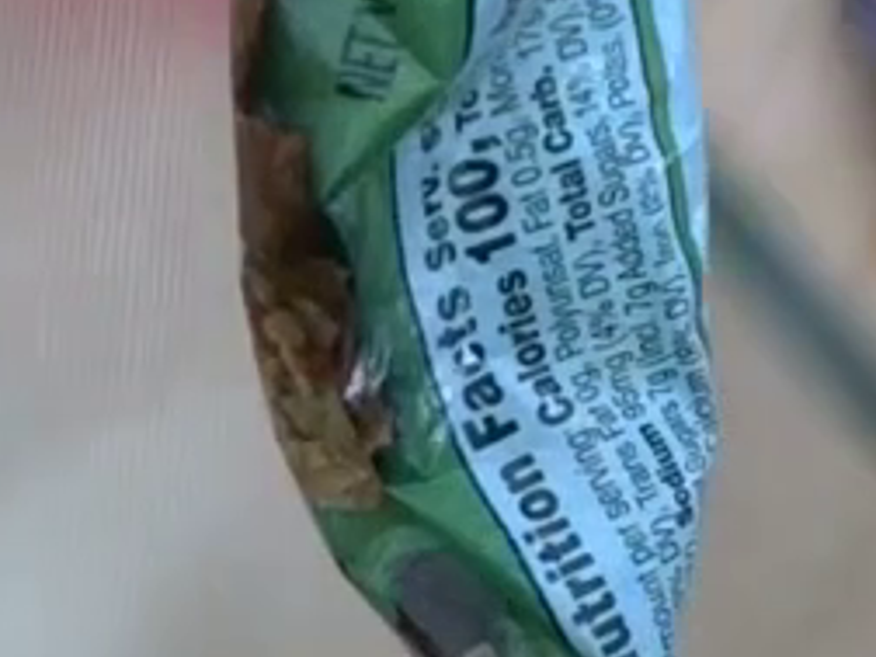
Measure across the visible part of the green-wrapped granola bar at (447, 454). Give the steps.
Real span ≈ 2.9 cm
Edge pixels: (291, 462), (715, 441)
Span in the image = √((715 − 291)² + (462 − 441)²) = 425 px
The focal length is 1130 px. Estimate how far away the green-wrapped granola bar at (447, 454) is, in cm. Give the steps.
Depth = focal length × real span / span in the image = 1130 × 2.9 / 425 = 7.7 cm
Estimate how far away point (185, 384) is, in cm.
26.7
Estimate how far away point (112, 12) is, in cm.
28.5
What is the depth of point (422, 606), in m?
0.07
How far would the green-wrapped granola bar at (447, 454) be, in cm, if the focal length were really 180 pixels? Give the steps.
Depth = focal length × real span / span in the image = 180 × 2.9 / 425 = 1.2 cm
